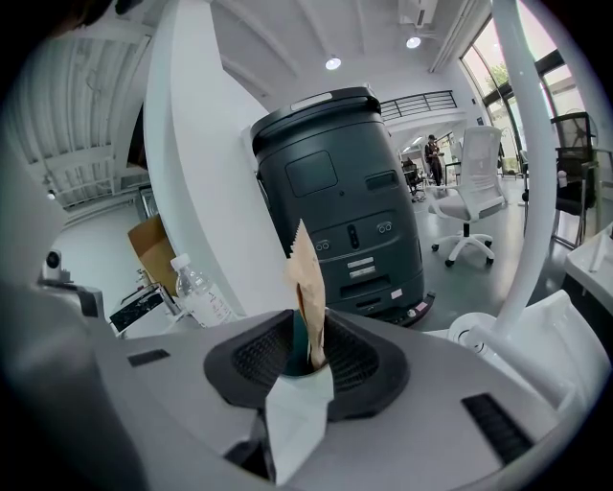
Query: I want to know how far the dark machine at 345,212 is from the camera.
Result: Around 463 millimeters.
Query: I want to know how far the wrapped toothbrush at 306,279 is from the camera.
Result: Around 98 millimeters.
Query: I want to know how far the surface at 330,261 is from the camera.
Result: Around 519 millimeters.
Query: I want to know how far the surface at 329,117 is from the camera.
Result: Around 381 millimeters.
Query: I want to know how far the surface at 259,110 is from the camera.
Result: Around 1935 millimeters.
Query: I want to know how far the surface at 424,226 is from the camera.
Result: Around 1534 millimeters.
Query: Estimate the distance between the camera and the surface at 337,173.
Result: Around 431 millimeters.
